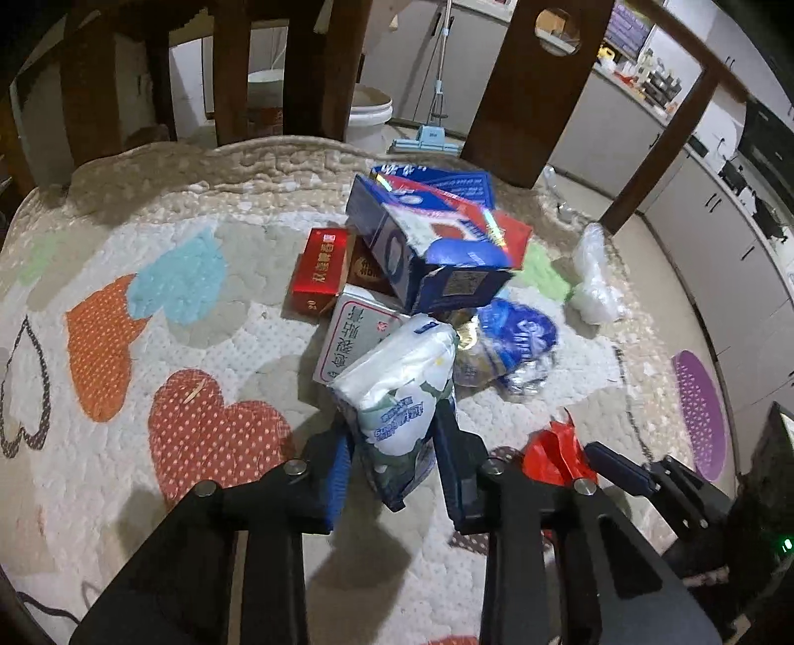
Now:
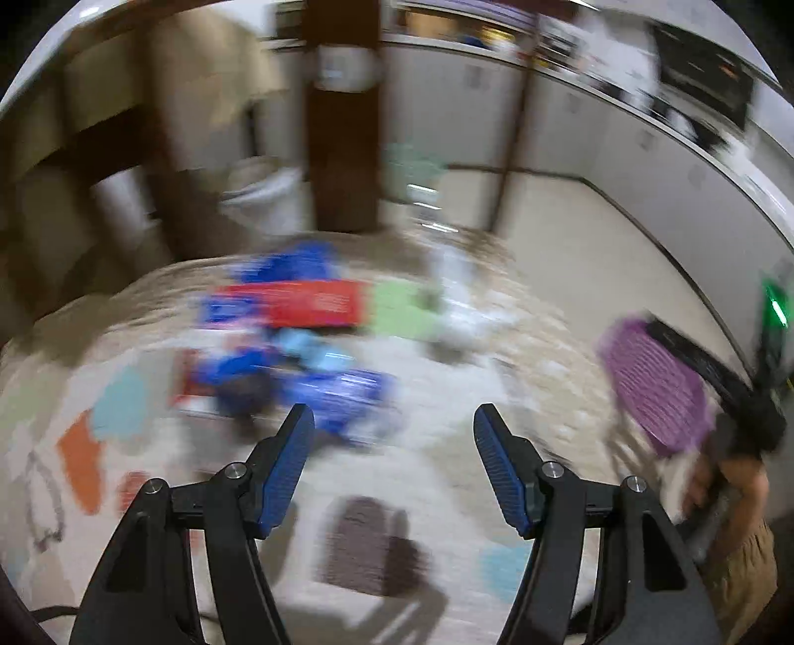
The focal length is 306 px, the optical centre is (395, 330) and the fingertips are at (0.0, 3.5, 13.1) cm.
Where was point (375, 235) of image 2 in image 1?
[522, 193]
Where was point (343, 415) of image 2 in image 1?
[525, 353]
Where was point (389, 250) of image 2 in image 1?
[532, 212]
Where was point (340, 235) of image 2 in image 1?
[496, 179]
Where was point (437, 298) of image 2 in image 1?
[573, 271]
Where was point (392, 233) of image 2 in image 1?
[535, 198]
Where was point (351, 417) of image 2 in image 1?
[528, 358]
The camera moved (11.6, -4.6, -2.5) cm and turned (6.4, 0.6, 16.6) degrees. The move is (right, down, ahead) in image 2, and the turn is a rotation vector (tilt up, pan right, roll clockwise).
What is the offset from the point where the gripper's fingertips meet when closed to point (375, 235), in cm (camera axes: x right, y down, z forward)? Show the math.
In image 1: (522, 193)
Lens distortion: too large to triangulate
Depth: about 34.1 cm
Right of the camera: about -2.3 cm
Down from the camera: about -10.9 cm
Offset = (right, down, depth) - fingertips = (-2.3, -10.9, 34.1) - (0.0, 3.5, 13.1) = (-2.3, -14.4, 21.0) cm
Between the fingers? no
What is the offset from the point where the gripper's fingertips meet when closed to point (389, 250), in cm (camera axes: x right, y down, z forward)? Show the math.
In image 1: (532, 212)
Lens distortion: too large to triangulate
Depth: about 34.9 cm
Right of the camera: about -0.7 cm
Down from the camera: about -9.3 cm
Offset = (right, down, depth) - fingertips = (-0.7, -9.3, 34.9) - (0.0, 3.5, 13.1) = (-0.7, -12.8, 21.8) cm
Between the fingers? no
